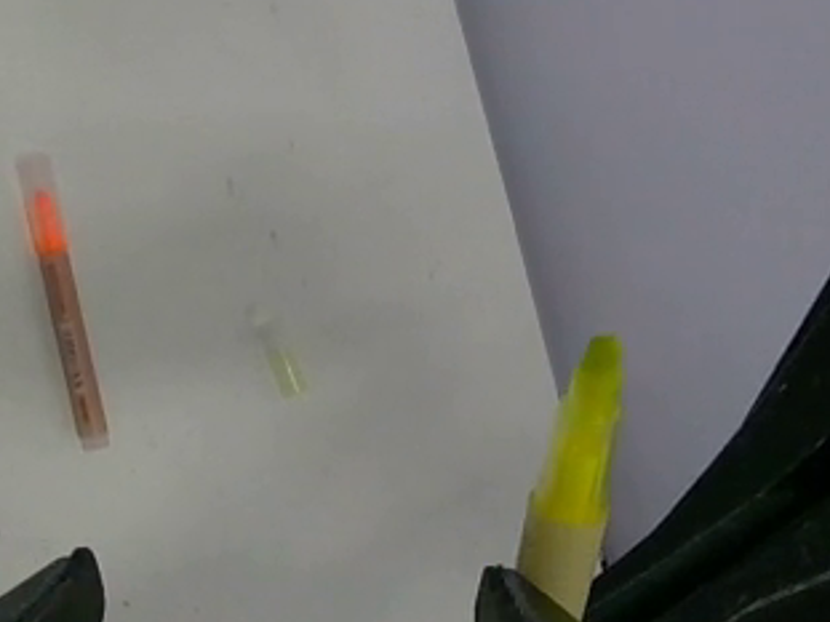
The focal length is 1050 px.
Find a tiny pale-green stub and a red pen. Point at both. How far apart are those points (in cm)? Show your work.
Tiny pale-green stub: pixel (284, 361), depth ≈ 53.4 cm
Red pen: pixel (62, 311), depth ≈ 42.2 cm
Difference in the image plane ≈ 8.5 cm
Depth difference = 53.4 − 42.2 = 11.2 cm
Distance = √(difference in the image plane² + depth difference²) = √(8.5² + 11.2²) = 14.1 cm
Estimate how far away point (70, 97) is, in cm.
44.6
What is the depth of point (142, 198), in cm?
47.2
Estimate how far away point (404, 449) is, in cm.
60.6
